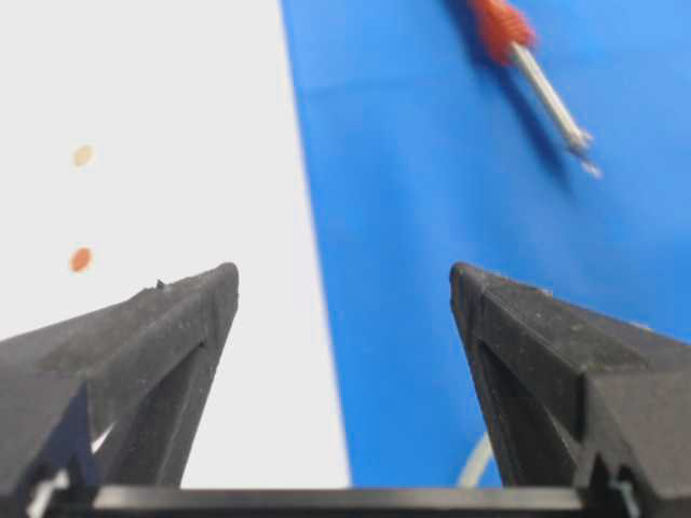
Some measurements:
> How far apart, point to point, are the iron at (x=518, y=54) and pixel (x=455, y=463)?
about 22.4 centimetres
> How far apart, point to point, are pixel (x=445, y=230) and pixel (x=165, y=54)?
about 19.9 centimetres
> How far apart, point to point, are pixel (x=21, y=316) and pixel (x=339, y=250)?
about 16.1 centimetres
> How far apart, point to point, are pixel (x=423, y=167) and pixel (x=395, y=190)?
about 2.1 centimetres
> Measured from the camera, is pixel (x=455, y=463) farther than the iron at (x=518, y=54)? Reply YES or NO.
NO
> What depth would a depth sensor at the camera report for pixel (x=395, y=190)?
about 36.8 centimetres
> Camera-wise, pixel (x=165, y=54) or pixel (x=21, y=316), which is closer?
pixel (x=21, y=316)
